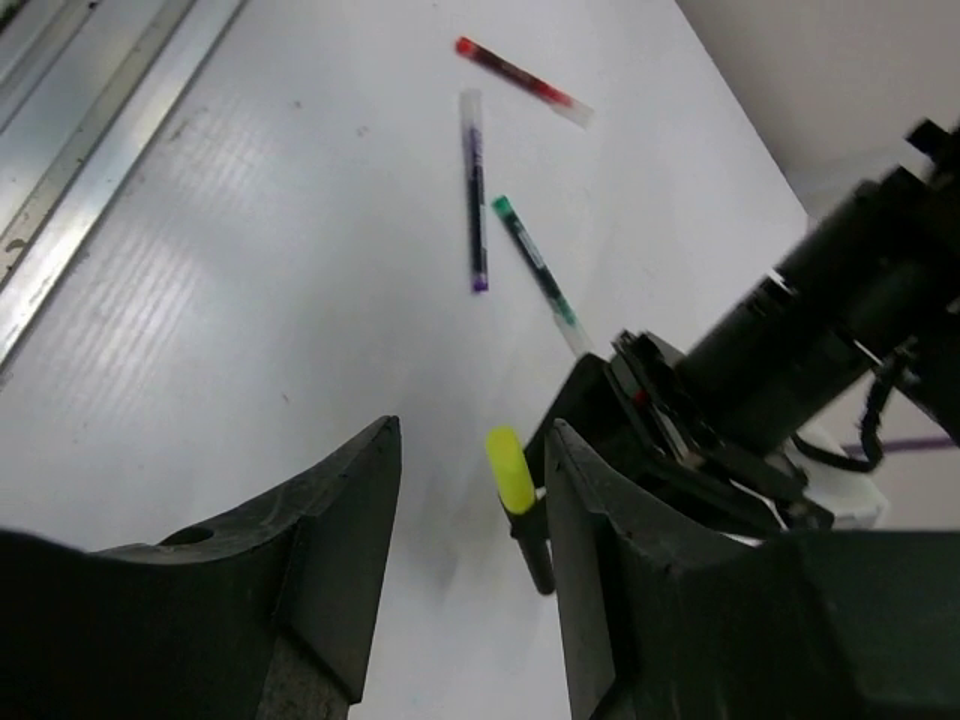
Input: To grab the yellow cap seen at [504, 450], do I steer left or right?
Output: right
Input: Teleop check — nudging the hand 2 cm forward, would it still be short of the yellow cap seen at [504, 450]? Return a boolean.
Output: true
